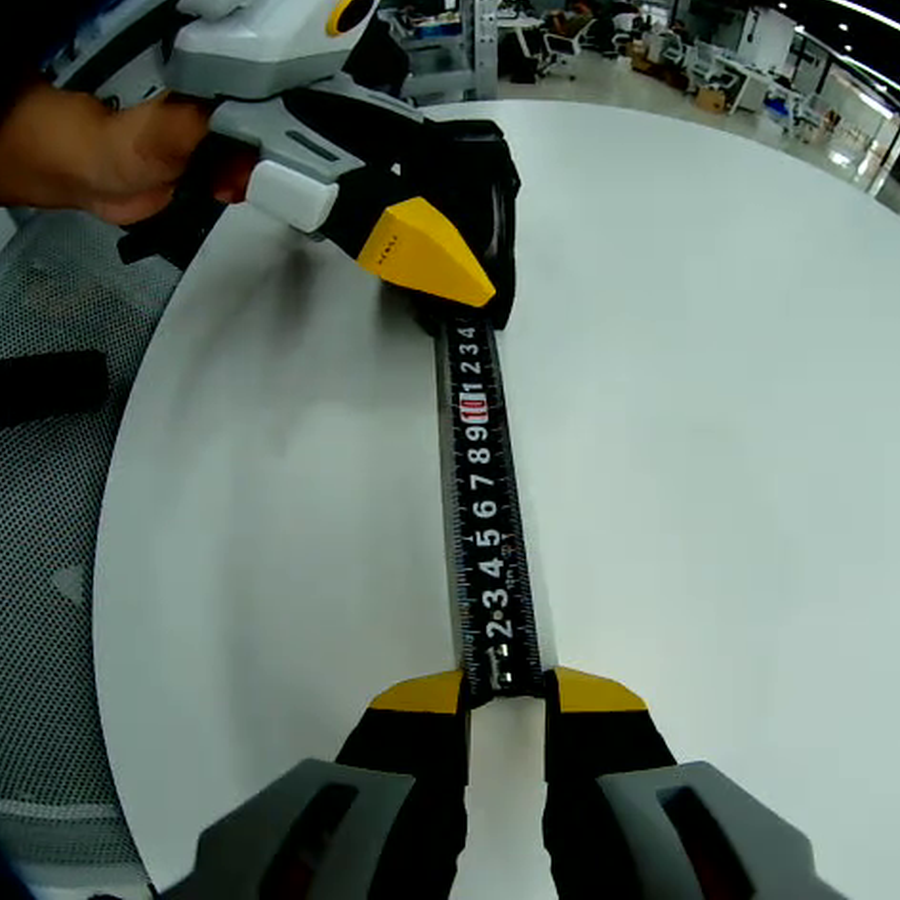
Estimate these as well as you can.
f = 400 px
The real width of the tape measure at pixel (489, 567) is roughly 0.022 m.
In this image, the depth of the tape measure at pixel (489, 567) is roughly 0.119 m.
